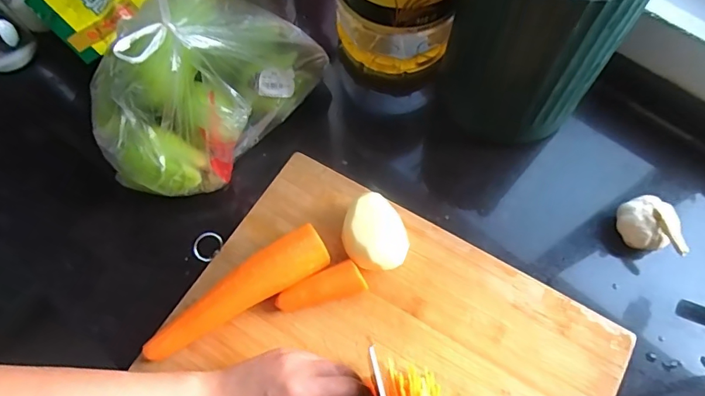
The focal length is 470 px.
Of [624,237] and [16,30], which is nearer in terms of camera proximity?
[624,237]

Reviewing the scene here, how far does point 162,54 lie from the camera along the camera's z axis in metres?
0.40

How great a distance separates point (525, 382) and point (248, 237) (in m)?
0.29

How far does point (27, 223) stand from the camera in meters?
0.51

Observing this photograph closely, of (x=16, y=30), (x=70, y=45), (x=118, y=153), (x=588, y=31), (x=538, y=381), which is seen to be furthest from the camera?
(x=16, y=30)

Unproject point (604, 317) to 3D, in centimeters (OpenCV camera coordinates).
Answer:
(23.3, 11.1, 43.1)

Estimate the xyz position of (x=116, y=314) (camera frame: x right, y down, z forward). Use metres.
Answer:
(-0.238, 0.117, 0.470)

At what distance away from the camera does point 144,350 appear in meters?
0.41

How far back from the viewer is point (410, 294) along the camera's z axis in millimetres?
442

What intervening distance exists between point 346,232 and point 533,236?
205 millimetres

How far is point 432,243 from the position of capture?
1.504 feet

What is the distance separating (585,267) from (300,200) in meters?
0.30

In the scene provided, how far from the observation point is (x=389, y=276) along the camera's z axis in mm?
448

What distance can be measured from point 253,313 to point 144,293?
5.57 inches

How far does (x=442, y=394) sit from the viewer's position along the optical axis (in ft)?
1.33

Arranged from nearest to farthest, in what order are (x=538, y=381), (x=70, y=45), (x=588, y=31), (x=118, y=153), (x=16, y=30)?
(x=588, y=31)
(x=538, y=381)
(x=118, y=153)
(x=70, y=45)
(x=16, y=30)

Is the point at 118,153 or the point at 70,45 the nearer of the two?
the point at 118,153

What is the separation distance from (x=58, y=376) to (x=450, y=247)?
1.090 ft

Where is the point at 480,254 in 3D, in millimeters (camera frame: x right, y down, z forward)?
(125, 55, 456)

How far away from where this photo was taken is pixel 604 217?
49.4cm

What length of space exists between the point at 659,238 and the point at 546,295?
124mm

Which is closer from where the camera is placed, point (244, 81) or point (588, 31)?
point (588, 31)

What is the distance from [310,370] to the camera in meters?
0.35
